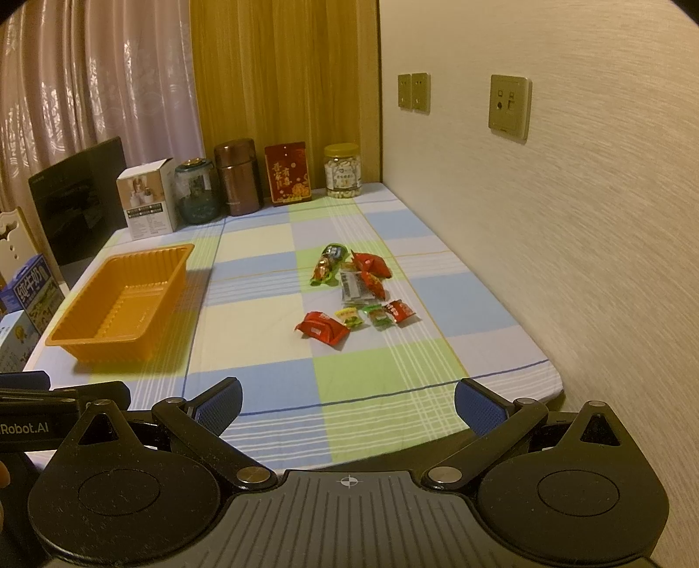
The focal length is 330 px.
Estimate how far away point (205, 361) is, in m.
0.407
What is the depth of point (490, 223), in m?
0.464
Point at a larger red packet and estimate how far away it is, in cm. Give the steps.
Position in the image: (323, 328)
Endpoints: (303, 319), (344, 339)
Size in the image = √((344 - 303)² + (339 - 319)²) = 46 px
True size ≈ 6.0 cm
Distance = focal length × true size / size in the image = 330 × 6.0 / 46 = 43.0 cm
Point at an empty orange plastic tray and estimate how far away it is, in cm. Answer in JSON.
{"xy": [79, 344], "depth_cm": 34.2}
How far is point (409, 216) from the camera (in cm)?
73.9
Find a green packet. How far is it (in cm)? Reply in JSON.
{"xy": [327, 264], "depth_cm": 54.5}
